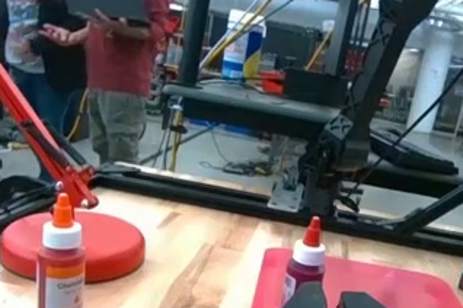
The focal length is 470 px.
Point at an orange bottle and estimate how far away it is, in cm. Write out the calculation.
Location: (61, 254)
Opposite edges: (37, 268), (83, 268)
Size in the image = 83 - 37 = 46 px
True size ≈ 3.4 cm
Depth = focal length · true size / size in the image = 470 · 3.4 / 46 = 34.7 cm
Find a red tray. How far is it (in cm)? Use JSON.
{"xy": [414, 292], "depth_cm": 51.8}
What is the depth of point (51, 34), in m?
2.228
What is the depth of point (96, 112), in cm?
213.0
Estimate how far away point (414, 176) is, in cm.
94.2
